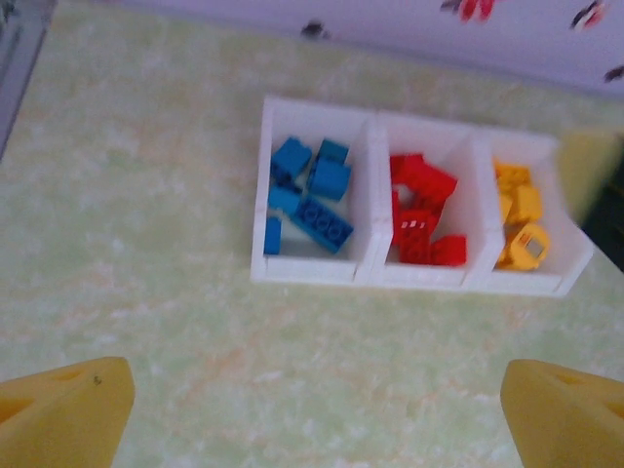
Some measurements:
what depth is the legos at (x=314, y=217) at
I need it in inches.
16.6in
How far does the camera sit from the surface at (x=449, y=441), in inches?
15.6in
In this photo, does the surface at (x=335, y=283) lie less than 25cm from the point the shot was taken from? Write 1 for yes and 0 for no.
0
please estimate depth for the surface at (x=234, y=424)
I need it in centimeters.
36.3cm
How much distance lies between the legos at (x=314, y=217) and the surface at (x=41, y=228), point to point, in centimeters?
27.9cm
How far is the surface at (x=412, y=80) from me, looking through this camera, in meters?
0.541m
